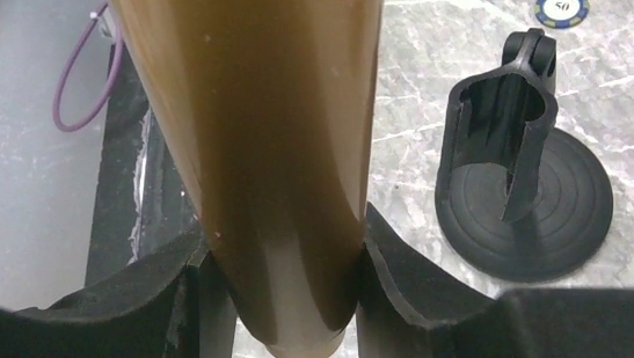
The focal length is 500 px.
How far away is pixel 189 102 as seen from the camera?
68mm

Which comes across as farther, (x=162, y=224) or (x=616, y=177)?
(x=162, y=224)

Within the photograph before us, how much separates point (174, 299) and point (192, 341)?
12 millimetres

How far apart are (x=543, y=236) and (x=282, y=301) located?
0.881 feet

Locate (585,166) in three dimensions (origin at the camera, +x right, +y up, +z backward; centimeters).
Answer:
(18.0, 0.9, -33.6)

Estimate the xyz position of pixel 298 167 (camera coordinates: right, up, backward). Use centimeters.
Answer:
(-0.3, 0.2, -7.8)

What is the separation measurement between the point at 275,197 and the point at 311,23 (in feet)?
0.10

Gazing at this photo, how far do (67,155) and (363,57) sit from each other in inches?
20.89

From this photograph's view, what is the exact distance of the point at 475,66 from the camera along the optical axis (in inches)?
16.10

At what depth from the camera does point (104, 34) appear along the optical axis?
588 millimetres

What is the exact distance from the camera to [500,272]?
1.094 feet

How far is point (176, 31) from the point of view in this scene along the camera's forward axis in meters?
0.06

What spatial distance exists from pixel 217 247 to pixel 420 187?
30.5 cm

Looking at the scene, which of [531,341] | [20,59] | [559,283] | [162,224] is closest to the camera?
[531,341]

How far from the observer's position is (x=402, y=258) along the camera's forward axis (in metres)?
0.10

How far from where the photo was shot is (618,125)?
1.158ft

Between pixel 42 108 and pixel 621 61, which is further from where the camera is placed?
pixel 42 108

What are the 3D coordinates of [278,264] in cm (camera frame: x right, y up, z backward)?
(-0.7, -1.6, -9.6)

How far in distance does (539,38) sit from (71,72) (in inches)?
21.57

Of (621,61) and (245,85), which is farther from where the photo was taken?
(621,61)

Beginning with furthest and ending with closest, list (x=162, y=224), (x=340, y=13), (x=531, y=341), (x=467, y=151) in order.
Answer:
1. (x=162, y=224)
2. (x=467, y=151)
3. (x=340, y=13)
4. (x=531, y=341)

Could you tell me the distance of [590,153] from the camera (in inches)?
13.34

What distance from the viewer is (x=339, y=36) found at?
0.06 meters
